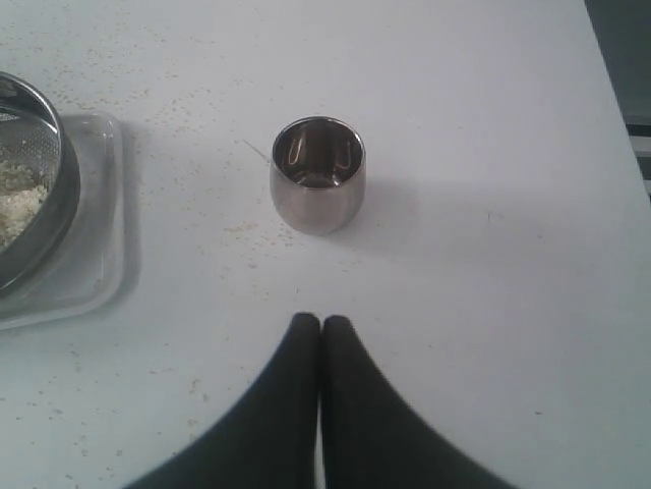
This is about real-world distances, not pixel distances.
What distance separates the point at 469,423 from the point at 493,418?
0.02m

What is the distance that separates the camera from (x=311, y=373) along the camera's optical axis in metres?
0.09

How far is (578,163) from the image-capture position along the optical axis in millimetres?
452

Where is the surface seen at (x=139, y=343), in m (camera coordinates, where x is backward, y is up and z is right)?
(-0.368, -0.087, -0.134)

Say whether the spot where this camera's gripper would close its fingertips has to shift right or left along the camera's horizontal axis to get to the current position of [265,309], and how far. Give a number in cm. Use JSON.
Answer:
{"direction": "left", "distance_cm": 4.4}

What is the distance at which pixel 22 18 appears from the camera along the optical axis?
55.3cm

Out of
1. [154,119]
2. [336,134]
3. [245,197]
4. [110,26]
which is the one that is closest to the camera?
[336,134]

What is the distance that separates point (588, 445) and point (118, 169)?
1.373 feet

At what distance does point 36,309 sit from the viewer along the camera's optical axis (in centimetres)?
38.0

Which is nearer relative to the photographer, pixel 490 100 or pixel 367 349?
pixel 367 349

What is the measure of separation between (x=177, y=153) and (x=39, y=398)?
224 mm

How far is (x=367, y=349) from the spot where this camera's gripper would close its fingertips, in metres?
0.26

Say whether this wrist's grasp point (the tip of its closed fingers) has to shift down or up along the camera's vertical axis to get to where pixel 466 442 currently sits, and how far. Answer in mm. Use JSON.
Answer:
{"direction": "down", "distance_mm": 113}

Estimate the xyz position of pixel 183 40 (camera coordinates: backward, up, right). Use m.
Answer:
(-0.535, 0.195, -0.149)

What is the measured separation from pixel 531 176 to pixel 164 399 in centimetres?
34.9

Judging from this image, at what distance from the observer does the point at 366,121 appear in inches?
18.81

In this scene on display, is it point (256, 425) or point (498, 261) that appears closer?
point (256, 425)

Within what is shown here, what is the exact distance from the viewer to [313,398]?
3.37 inches

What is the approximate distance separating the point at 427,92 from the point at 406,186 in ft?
0.39

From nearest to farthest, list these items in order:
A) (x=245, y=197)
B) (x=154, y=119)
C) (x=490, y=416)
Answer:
(x=490, y=416) → (x=245, y=197) → (x=154, y=119)

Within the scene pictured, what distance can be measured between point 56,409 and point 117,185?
18.2cm

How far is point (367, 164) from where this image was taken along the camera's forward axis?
1.483 ft

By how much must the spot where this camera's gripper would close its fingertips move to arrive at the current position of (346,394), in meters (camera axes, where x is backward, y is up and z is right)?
(0.038, 0.004, 0.004)

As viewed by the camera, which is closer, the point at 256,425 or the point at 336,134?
the point at 256,425

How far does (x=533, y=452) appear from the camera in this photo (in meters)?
0.33

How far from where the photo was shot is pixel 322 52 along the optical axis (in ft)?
1.73

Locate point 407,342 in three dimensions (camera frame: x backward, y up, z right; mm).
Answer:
(-369, -87, 61)
